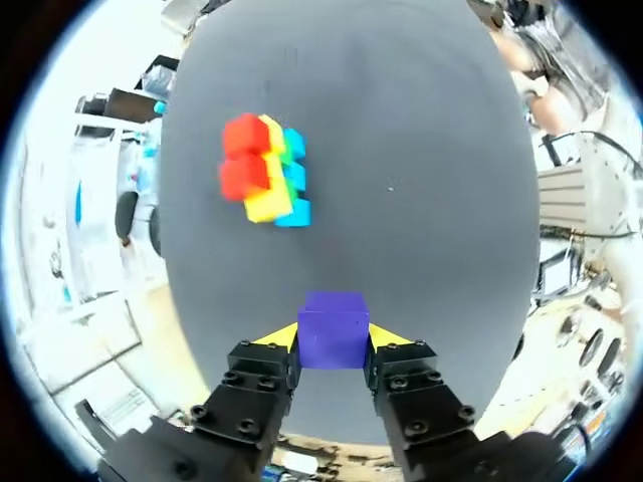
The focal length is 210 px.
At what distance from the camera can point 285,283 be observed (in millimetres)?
284

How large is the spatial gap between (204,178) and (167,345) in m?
2.522

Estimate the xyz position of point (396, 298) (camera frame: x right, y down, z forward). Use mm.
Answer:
(81, 66, 249)

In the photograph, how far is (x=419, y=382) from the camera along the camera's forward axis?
0.212 ft

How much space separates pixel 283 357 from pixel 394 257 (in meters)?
0.192

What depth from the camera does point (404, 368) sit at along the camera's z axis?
72 mm

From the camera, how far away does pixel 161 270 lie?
3.875 feet

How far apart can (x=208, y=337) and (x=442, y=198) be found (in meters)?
0.476

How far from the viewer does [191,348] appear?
0.385 metres

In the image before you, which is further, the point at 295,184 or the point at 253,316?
the point at 253,316

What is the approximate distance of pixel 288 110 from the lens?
244 millimetres

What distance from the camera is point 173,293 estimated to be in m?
0.363

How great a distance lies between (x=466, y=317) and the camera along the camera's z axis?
22.9 cm

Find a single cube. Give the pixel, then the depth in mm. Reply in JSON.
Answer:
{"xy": [334, 329], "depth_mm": 96}

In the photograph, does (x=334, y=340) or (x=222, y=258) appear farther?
(x=222, y=258)

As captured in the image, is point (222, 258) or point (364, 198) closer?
point (364, 198)

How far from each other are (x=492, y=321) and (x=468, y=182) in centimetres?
19.4

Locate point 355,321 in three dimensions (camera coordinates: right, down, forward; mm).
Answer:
(11, 36, 96)
